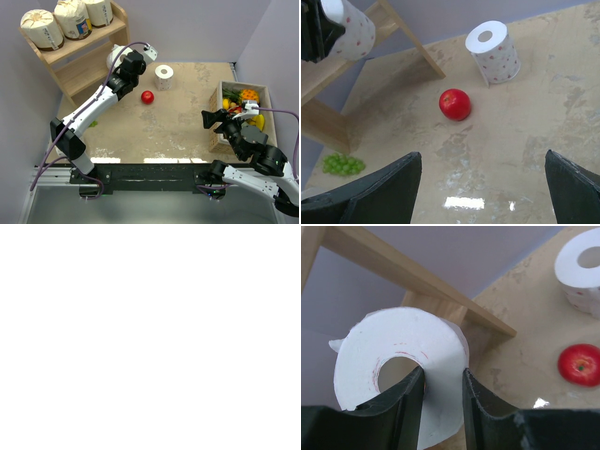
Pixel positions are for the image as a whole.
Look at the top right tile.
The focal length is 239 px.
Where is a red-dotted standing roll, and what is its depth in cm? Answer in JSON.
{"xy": [494, 52], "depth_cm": 54.0}
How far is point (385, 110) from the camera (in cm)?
77.1
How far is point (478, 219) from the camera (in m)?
0.474
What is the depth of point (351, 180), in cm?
67.4
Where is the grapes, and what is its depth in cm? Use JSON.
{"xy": [343, 164], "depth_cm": 67.4}
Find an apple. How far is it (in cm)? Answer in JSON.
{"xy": [455, 104], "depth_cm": 56.8}
